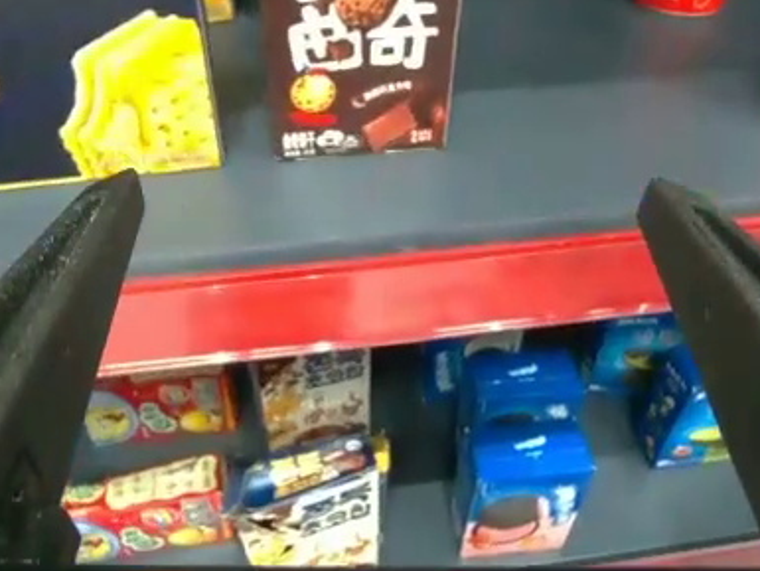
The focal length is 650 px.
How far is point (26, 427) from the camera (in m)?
0.08
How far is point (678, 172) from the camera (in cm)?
32.8
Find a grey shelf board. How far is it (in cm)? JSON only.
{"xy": [612, 93], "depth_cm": 39.0}
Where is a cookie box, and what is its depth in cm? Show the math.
Location: (680, 433)
Opposite edges: (655, 369), (689, 462)
Size in pixels = sqrt((689 - 655)**2 + (462 - 369)**2) = 99 px
Real size ~ 9.6 cm
Depth = focal length * real size / size in pixels = 650 * 9.6 / 99 = 63.0 cm
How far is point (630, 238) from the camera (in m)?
0.30
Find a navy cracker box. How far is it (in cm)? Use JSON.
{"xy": [12, 60], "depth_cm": 27.7}
